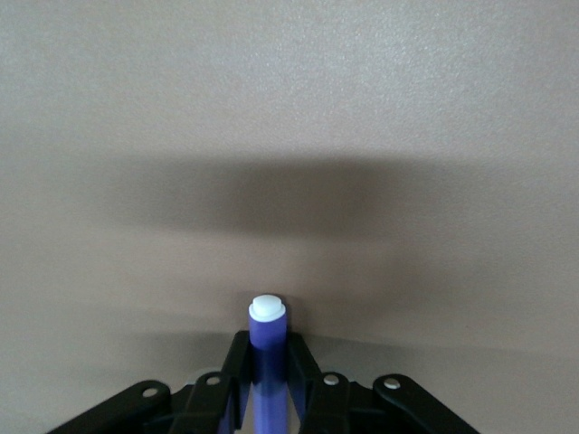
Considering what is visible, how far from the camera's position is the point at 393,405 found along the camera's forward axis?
0.333 feet

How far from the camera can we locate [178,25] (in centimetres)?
12.2

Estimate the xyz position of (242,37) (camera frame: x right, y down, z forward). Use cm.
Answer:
(-1.7, -6.4, 12.1)

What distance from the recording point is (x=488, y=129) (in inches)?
4.78

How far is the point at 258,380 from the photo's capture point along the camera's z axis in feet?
0.492

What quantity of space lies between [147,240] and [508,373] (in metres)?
0.163

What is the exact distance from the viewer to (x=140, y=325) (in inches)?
6.25

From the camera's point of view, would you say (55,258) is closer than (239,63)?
No

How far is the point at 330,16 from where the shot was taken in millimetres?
116

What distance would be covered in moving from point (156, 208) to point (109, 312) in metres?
0.057

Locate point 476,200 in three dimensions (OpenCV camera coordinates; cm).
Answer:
(6.8, -0.8, 12.9)

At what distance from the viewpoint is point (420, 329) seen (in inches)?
5.73

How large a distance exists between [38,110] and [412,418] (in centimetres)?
16.9

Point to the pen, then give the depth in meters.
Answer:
[266, 348], 0.143 meters

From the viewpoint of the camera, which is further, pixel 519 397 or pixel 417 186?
pixel 519 397

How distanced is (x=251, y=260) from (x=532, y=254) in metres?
0.109

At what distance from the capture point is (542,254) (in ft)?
0.432
